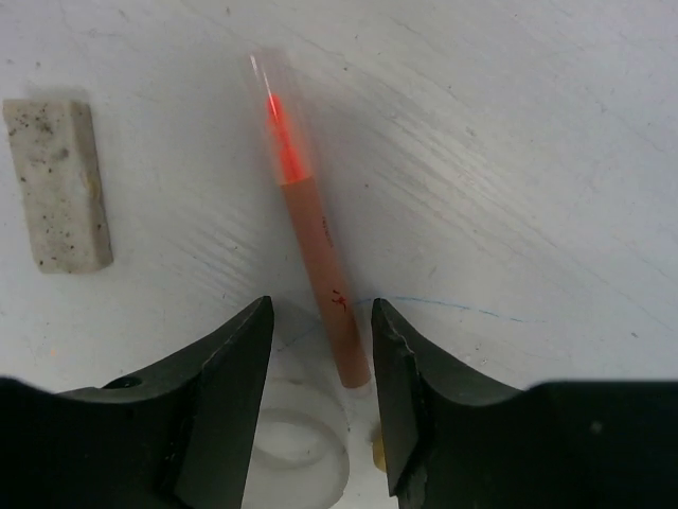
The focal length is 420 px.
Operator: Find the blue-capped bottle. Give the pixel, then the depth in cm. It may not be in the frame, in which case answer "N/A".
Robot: N/A
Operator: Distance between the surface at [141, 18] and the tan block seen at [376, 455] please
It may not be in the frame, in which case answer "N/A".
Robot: Around 17.4 cm
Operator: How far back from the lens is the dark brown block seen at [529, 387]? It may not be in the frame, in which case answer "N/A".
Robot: N/A
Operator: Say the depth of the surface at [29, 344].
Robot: Around 15.4 cm
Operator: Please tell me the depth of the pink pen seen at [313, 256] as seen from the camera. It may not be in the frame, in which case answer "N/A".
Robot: Around 14.0 cm
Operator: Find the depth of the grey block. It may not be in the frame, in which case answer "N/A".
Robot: Around 12.8 cm
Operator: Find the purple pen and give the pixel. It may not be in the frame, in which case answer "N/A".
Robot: N/A
